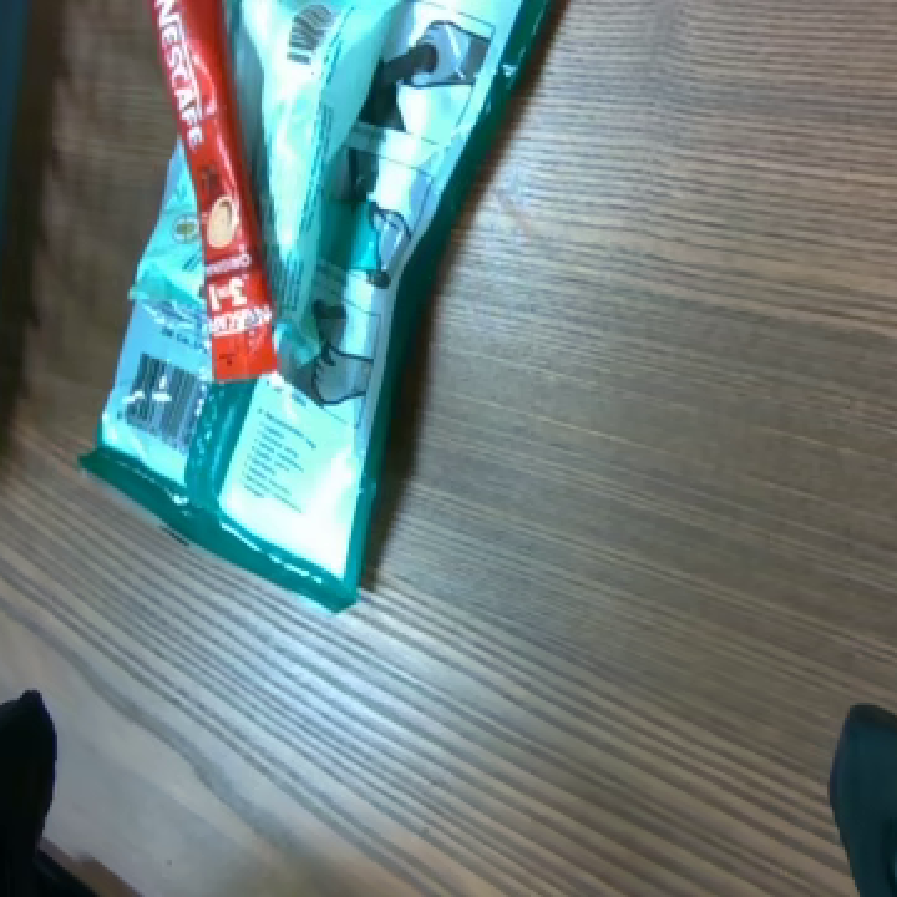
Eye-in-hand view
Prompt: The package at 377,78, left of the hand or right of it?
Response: I'd say left.

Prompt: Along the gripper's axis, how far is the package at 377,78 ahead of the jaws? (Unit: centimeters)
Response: Around 20.8 centimeters to go.

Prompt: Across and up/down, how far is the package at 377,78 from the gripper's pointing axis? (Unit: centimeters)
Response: Go 2.2 centimeters left and 7.1 centimeters up.

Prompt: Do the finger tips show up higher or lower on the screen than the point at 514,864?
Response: In the image, the finger tips appear higher than the point at 514,864.

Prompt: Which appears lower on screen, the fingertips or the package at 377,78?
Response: The fingertips are lower in the camera image.

